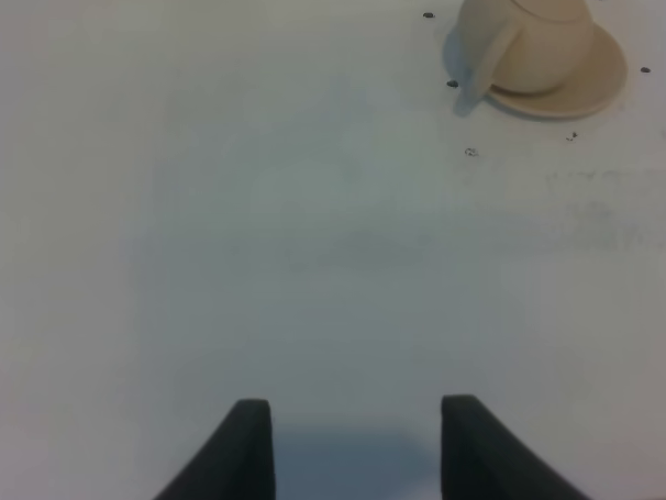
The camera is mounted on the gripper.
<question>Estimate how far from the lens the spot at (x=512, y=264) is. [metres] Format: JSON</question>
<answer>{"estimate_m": 0.387}</answer>
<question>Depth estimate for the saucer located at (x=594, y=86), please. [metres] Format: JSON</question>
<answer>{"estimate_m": 0.452}</answer>
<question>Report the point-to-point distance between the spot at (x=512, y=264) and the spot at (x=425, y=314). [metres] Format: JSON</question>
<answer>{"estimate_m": 0.063}</answer>
